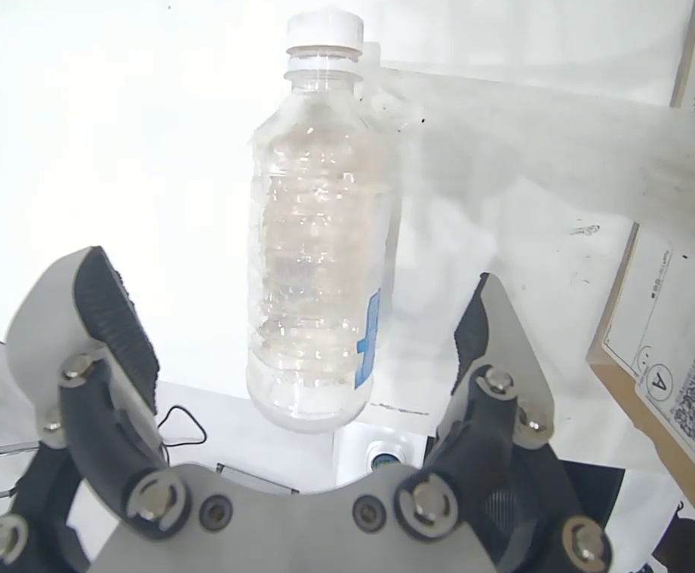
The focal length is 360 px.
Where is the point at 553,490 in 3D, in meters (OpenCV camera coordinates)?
(0.041, 0.041, 0.078)

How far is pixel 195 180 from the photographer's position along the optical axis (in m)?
0.191

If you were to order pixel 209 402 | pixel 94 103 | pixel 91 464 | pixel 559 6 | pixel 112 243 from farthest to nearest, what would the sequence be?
1. pixel 209 402
2. pixel 112 243
3. pixel 94 103
4. pixel 559 6
5. pixel 91 464

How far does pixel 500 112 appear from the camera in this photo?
0.547ft

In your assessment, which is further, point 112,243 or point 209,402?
point 209,402

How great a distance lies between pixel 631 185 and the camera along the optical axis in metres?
0.177

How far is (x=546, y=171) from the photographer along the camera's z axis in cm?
17.6

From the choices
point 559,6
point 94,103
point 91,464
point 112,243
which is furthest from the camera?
point 112,243

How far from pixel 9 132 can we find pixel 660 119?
35.4cm

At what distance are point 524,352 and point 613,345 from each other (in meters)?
0.122

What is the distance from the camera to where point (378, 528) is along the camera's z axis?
0.191 feet

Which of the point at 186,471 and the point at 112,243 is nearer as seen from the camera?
the point at 186,471

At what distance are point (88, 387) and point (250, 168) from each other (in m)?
0.145

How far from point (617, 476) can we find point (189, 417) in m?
1.026

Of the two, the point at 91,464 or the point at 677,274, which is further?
the point at 677,274

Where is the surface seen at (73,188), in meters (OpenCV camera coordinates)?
(-0.173, -0.061, 0.200)

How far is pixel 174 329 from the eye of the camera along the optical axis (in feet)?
0.776

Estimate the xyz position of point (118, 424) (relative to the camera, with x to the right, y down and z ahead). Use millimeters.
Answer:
(-44, 27, 65)

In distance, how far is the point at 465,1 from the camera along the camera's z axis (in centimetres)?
14.8

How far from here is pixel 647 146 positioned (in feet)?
0.552

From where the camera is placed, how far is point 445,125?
17.1 cm

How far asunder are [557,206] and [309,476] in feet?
3.666
